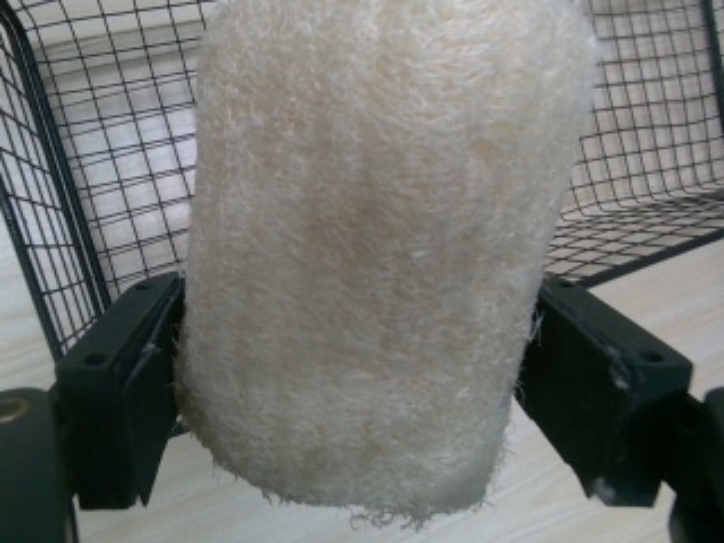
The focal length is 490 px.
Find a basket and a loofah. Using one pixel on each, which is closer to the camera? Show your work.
Basket: at (75, 71), depth: about 19.8 cm
Loofah: at (392, 109), depth: about 5.8 cm
Compare the depths: 5.8 < 19.8
Closer: loofah
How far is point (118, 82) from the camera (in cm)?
20.2
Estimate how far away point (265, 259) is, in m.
0.068
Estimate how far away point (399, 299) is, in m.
0.066
